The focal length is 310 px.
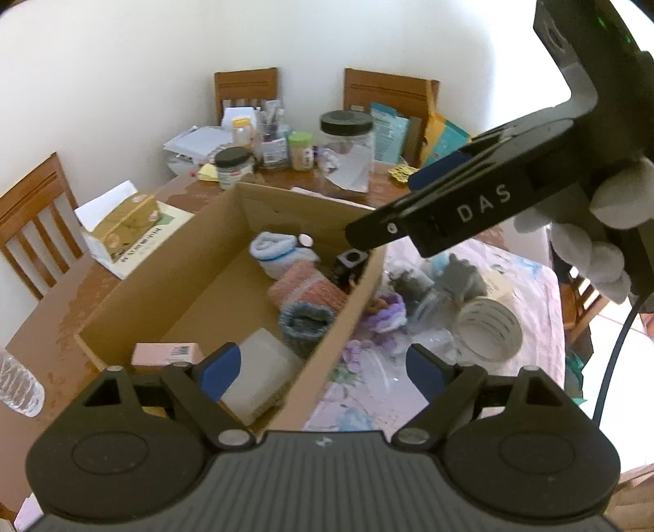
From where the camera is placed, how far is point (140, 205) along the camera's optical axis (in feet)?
1.45

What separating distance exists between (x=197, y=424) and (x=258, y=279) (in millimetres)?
349

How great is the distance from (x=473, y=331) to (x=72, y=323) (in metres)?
0.58

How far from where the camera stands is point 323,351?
220 mm

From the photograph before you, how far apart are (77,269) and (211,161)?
410 millimetres

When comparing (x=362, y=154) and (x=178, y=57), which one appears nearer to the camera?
(x=362, y=154)

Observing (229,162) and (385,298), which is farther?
(229,162)

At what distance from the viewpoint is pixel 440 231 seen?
102mm

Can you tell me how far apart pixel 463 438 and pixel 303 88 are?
1400 mm

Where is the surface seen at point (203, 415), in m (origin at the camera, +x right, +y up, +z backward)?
(-0.030, -0.035, -0.066)

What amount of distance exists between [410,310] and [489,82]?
1.02 m

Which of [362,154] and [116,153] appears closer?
[362,154]

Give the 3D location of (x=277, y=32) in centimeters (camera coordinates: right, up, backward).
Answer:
(-19.7, 104.9, -99.6)

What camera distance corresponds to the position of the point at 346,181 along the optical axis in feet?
1.70

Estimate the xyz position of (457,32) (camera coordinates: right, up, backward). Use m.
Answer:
(0.476, 0.861, -0.741)

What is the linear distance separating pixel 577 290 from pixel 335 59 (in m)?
1.25

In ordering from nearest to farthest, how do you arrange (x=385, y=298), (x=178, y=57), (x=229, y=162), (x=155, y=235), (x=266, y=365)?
(x=266, y=365) < (x=385, y=298) < (x=155, y=235) < (x=229, y=162) < (x=178, y=57)

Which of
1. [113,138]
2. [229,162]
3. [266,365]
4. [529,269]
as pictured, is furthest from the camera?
[113,138]

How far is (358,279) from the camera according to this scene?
36.0cm

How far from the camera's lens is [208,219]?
0.36 metres

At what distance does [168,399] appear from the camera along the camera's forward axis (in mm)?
80

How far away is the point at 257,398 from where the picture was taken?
0.26 metres

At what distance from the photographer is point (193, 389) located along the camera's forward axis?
7.8 cm
